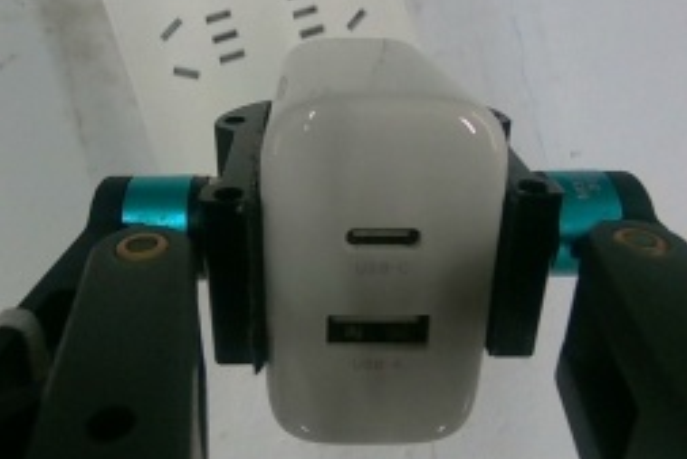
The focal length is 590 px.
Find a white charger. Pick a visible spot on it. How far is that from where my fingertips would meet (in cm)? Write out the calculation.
Where the fingertips would meet: pixel (355, 218), depth ~ 11.2 cm
White charger: pixel (384, 148), depth ~ 7.8 cm
Forward = object depth - fingertip depth = 7.8 - 11.2 = -3.4 cm
Right of the fingertips ~ 0.1 cm
Down from the fingertips ~ -1.1 cm
Distance = sqrt(forward**2 + right**2 + down**2) = sqrt((-3.4)**2 + 0.1**2 + (-1.1)**2) = 3.6 cm
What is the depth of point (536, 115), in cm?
21.7
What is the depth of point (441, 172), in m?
0.080
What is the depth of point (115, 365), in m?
0.057
